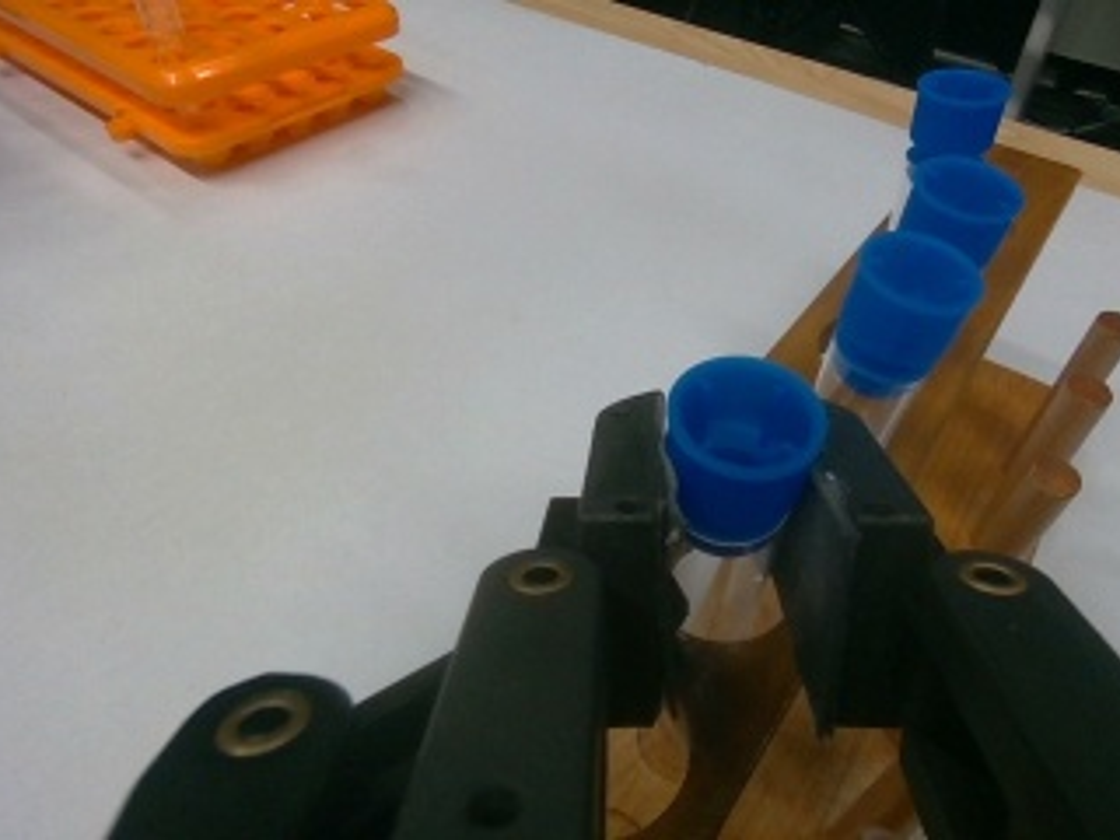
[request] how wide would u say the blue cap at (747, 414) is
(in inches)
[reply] 0.7 in.
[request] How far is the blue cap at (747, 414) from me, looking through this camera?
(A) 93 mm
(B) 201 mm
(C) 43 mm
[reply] (A) 93 mm
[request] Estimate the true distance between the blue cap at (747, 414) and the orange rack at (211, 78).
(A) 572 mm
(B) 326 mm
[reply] (B) 326 mm
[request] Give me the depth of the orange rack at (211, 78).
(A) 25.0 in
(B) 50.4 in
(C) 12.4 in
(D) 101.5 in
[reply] (C) 12.4 in
